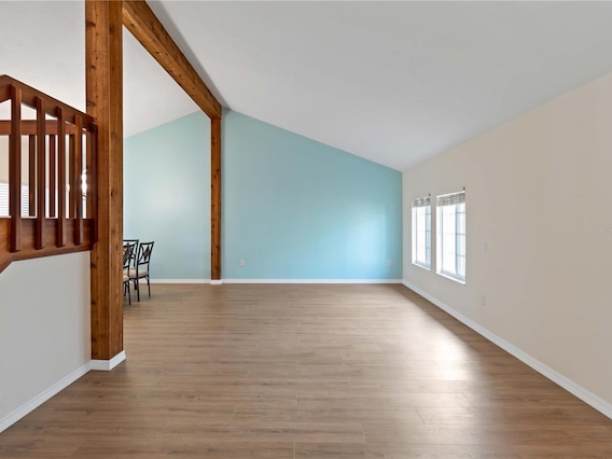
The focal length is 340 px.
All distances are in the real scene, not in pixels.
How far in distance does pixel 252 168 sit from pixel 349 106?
9.58 ft

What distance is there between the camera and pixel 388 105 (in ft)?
12.8

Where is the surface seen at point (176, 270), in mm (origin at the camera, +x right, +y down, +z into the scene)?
(-2619, 834, 6694)

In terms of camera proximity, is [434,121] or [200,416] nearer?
[200,416]

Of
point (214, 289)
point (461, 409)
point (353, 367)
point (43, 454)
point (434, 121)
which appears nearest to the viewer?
point (43, 454)

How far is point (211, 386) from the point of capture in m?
2.45

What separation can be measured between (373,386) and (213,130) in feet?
18.4

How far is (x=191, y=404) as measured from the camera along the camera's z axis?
2.20 metres

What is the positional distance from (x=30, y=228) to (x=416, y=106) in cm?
357

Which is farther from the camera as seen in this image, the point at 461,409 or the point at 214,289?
the point at 214,289

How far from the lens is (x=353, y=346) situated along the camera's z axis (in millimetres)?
3293

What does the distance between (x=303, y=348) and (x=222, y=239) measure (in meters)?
3.98

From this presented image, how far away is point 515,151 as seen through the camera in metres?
3.10

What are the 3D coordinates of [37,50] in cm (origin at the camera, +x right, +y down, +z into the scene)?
(-289, -193, 354)

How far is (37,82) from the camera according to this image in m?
4.11

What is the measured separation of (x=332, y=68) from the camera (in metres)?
3.50

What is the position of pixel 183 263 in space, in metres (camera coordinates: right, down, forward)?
(-2.47, 0.68, 6.70)

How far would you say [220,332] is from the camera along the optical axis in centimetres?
368

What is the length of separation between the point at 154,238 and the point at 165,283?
0.93 meters

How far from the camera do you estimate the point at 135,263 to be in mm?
5898

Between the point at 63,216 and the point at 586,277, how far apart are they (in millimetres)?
3618

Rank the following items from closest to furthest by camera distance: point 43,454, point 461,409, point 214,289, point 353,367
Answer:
point 43,454
point 461,409
point 353,367
point 214,289

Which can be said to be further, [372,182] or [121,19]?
[372,182]
